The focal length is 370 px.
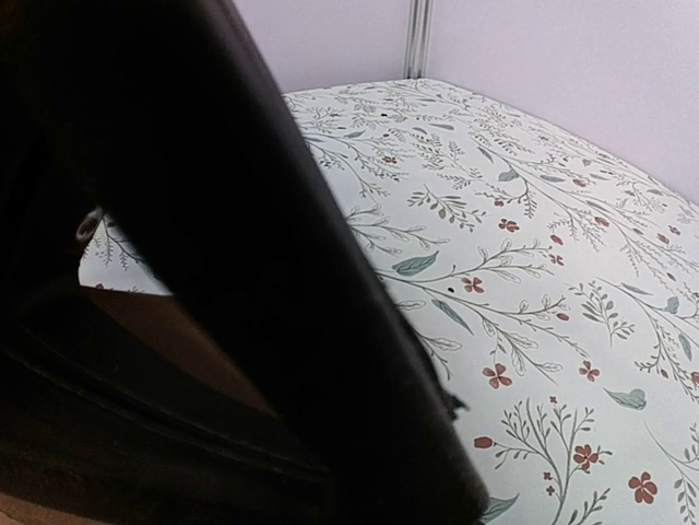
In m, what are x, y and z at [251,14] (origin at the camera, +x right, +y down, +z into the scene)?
(-0.143, -0.351, 0.442)

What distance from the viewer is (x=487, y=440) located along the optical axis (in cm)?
13.6

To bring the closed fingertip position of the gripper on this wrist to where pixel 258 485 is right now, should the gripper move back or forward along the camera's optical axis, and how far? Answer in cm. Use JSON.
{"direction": "back", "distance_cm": 6.3}

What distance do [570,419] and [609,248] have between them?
0.553ft

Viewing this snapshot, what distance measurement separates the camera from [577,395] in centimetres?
15.0

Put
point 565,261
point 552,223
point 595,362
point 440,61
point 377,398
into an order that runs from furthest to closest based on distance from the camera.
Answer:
point 440,61
point 552,223
point 565,261
point 595,362
point 377,398

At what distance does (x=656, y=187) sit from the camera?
35.7 centimetres

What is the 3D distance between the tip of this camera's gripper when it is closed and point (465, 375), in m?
0.085

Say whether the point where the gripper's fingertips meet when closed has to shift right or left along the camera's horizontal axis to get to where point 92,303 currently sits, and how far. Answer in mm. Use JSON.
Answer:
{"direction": "left", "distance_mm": 41}

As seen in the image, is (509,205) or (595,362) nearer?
(595,362)

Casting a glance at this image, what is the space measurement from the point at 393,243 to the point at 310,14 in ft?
1.511

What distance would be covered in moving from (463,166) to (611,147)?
29.3 cm

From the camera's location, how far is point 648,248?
0.250 meters

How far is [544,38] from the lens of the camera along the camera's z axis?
443 millimetres

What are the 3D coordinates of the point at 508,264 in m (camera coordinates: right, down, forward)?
(0.101, 0.003, 0.225)

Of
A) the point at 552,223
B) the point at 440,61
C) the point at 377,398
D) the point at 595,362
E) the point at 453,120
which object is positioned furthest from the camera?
the point at 440,61

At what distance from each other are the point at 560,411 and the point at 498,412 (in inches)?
1.27

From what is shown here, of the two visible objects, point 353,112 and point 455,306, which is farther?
point 353,112

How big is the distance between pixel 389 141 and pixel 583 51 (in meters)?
0.343

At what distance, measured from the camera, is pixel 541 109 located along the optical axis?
503mm

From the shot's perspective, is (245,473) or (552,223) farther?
(552,223)

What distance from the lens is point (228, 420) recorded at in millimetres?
37

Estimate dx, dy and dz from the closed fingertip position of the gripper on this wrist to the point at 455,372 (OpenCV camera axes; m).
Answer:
(0.047, -0.001, 0.070)

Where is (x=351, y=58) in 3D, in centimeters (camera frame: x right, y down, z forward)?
(0.0, -34.9, 58.3)

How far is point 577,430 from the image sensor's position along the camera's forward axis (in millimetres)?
136

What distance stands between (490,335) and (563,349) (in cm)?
4.2

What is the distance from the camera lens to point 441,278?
0.212 meters
